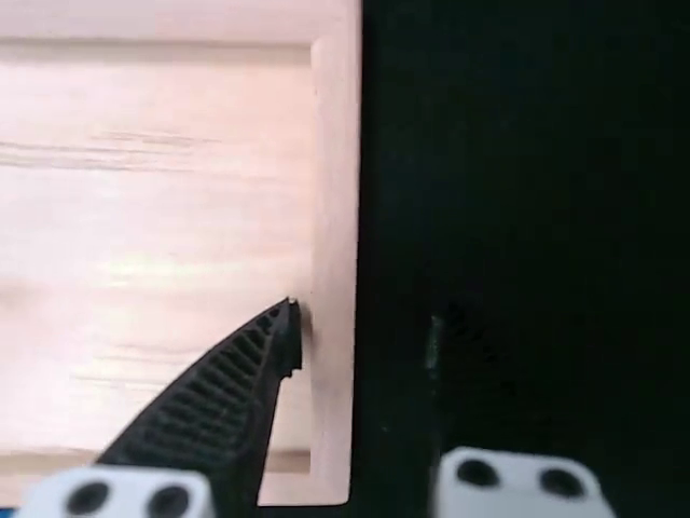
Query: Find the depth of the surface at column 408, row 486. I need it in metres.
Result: 0.143 m
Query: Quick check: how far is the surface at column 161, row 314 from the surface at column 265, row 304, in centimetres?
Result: 2.8 cm
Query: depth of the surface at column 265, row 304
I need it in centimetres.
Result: 12.8 cm
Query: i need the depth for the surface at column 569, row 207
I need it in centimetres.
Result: 12.3 cm
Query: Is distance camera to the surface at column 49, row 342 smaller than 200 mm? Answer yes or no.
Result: yes
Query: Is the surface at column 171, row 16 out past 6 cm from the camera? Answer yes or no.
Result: yes
